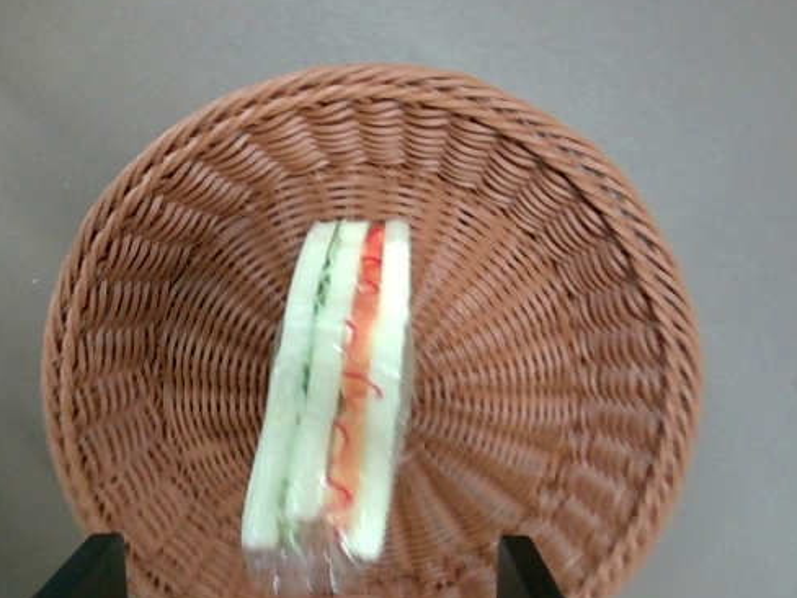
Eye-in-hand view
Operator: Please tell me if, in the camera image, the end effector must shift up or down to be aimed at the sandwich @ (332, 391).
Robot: Up.
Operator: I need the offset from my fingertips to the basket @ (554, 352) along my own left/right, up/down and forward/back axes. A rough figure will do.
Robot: Right 11 centimetres, then up 2 centimetres, then forward 16 centimetres.
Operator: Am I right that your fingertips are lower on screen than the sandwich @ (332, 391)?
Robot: Yes.
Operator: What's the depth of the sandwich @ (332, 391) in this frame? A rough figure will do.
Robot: Around 24 centimetres.
